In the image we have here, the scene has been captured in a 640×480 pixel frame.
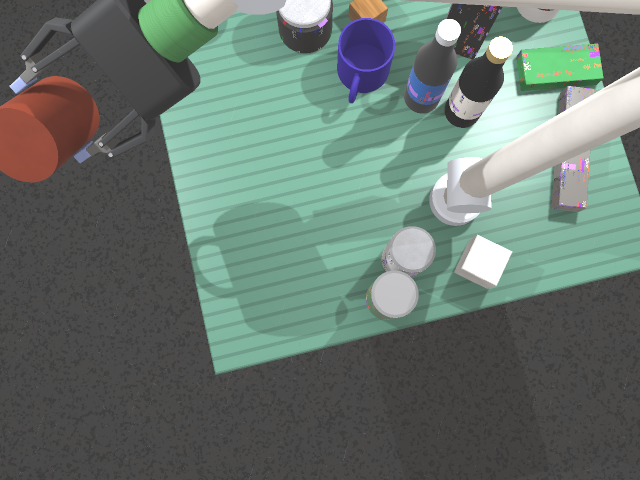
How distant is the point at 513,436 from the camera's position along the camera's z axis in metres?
1.619

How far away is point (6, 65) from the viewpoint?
177.5cm

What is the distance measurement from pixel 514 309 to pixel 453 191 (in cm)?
85.8

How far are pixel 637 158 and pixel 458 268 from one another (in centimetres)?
101.8

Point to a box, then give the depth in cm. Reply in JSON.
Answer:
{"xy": [559, 67], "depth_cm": 103.4}

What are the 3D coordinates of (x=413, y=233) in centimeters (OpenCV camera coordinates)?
(13.1, -0.9, 89.9)

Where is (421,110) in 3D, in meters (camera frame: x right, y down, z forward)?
(0.165, -0.211, 1.040)

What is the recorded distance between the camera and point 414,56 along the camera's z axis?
106.8cm

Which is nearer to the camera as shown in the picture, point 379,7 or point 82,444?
point 379,7

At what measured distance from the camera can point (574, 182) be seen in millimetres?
999

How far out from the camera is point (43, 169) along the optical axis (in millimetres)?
681

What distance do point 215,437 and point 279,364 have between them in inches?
9.55

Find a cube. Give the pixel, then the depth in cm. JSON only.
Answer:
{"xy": [483, 262], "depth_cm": 95.7}

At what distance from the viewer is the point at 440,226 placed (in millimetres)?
1025

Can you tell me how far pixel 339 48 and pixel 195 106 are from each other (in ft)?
0.848

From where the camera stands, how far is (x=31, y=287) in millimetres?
1682

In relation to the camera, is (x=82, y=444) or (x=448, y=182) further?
(x=82, y=444)

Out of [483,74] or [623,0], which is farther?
[483,74]

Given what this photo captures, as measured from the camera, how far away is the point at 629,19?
1788mm
